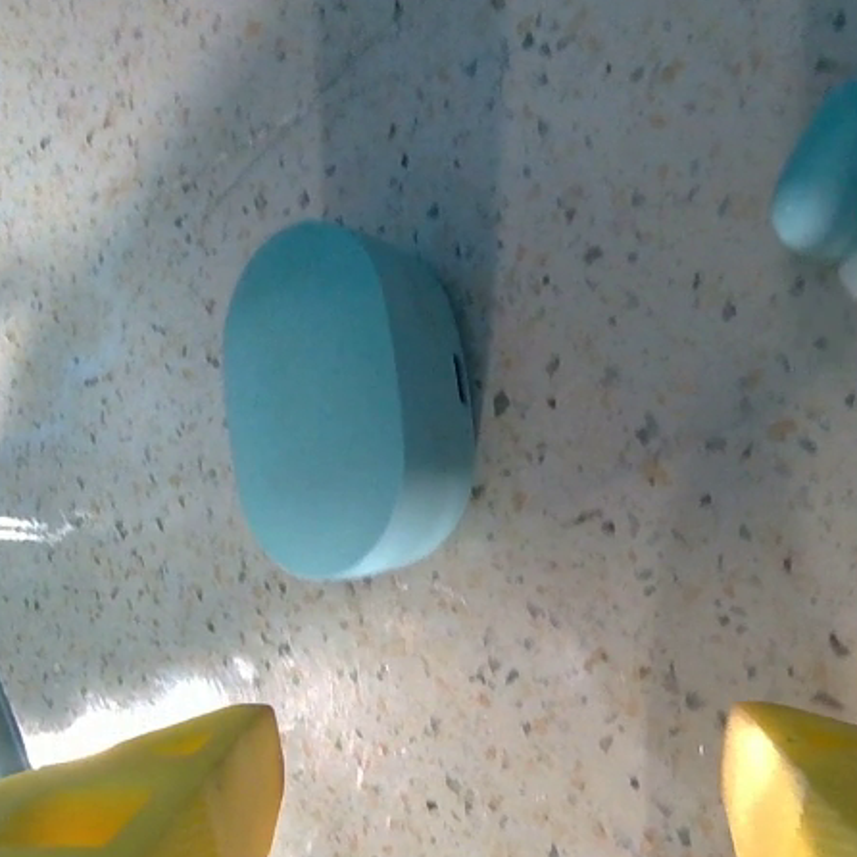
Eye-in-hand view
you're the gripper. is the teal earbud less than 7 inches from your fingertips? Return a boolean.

True

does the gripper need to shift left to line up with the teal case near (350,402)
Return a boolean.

True

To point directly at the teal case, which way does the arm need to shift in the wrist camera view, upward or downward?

Up.

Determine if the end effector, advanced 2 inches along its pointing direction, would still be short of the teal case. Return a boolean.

False

